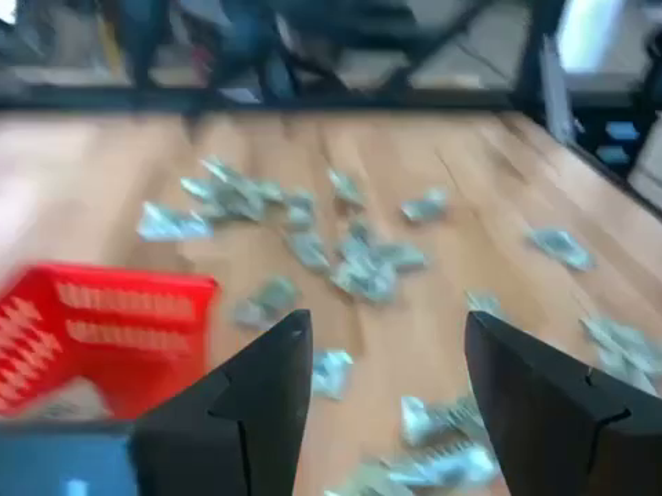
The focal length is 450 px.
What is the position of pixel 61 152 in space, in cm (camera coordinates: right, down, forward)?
(-29.1, -10.4, 49.3)

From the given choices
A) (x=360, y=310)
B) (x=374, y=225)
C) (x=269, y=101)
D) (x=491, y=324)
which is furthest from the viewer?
(x=269, y=101)

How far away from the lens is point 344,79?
64.2cm

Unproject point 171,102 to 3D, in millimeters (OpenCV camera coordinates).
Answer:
(-212, -194, 605)

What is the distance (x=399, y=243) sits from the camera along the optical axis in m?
0.378

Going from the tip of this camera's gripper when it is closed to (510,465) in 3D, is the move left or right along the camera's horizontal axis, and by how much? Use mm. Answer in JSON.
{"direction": "right", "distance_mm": 19}

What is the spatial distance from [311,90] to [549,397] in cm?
61.8

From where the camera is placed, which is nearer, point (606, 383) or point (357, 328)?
point (606, 383)

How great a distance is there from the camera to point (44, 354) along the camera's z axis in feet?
0.850

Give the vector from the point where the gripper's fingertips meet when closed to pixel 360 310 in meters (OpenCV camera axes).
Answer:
(0.006, 0.024, 0.203)

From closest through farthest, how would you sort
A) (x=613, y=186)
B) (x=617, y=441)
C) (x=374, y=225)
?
(x=617, y=441) < (x=374, y=225) < (x=613, y=186)

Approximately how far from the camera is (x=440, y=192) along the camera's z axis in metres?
0.452

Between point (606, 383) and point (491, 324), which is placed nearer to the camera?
point (606, 383)

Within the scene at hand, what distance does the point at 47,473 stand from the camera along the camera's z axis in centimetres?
3.7

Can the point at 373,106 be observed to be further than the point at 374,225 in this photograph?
Yes

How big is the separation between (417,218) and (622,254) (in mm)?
180

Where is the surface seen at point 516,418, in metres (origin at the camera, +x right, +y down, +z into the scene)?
(0.033, 0.031, 0.079)

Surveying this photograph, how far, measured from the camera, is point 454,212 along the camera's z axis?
1.385 ft

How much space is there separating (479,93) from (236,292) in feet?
1.715

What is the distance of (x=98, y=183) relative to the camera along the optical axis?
44.2 cm

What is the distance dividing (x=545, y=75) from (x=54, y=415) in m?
0.668

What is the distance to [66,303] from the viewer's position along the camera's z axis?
0.857 feet

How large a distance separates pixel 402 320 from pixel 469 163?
0.278m

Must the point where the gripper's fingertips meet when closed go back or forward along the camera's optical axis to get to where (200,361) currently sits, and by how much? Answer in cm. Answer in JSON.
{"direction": "forward", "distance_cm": 13.7}

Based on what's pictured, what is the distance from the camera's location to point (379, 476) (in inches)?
8.54

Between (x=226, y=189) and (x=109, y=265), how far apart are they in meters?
0.137

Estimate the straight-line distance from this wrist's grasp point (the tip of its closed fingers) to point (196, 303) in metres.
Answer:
0.167
